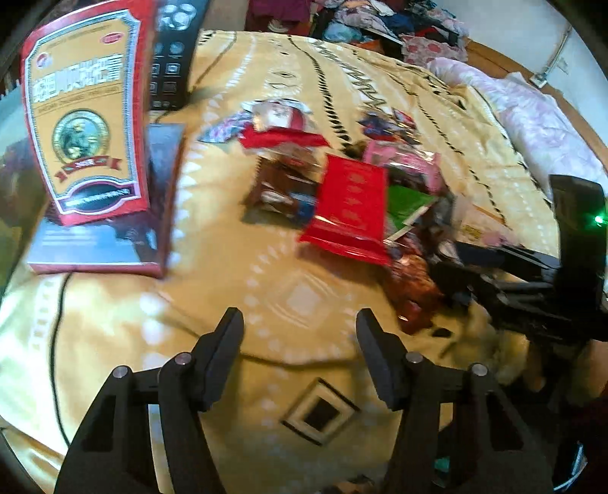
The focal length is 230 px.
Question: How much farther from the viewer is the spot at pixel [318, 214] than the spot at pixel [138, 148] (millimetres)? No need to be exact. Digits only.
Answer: 64

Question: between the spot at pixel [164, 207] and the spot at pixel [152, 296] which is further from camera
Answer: spot at pixel [164, 207]

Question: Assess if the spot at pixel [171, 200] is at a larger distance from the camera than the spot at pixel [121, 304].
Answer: Yes.

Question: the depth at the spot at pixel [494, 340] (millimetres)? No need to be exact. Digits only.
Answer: 160

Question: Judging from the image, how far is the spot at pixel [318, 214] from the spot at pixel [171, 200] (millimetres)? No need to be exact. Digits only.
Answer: 116

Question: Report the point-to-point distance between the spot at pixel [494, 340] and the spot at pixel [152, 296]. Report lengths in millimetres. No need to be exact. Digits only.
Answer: 283

